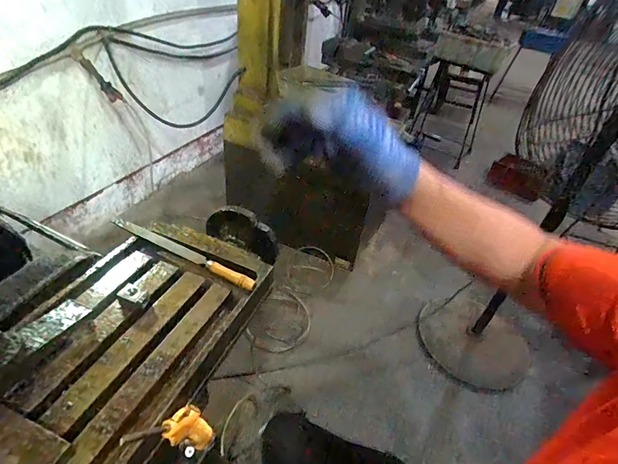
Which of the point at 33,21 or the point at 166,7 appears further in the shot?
the point at 166,7

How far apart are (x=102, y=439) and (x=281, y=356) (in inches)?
45.61

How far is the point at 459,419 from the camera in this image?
143.6 centimetres

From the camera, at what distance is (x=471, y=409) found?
1.447 m

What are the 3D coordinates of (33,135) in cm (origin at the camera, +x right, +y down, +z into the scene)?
(-108.7, -37.9, 148.7)

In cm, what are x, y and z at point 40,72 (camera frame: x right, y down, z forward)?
(-102.0, -60.5, 143.1)

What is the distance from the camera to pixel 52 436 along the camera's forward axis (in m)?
0.369

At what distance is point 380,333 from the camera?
1.601 metres

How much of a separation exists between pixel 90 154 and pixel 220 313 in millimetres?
1559

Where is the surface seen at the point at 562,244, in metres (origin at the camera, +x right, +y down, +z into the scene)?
(0.263, 0.013, 0.391)

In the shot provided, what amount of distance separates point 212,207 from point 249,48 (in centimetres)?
121.7

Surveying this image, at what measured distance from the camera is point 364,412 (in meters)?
1.456

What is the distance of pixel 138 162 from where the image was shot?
6.549 feet

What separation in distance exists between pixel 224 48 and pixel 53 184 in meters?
1.237

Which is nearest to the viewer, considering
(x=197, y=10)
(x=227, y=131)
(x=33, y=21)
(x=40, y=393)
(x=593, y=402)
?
(x=593, y=402)

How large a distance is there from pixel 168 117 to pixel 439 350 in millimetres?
1862

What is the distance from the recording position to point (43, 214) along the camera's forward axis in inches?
63.42

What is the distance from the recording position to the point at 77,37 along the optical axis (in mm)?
1486

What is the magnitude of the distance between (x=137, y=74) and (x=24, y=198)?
79.2cm

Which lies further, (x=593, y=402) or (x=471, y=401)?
(x=471, y=401)

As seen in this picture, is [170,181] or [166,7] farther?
[170,181]

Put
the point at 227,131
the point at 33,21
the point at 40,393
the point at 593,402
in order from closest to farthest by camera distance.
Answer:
the point at 593,402
the point at 40,393
the point at 33,21
the point at 227,131

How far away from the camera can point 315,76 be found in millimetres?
1283
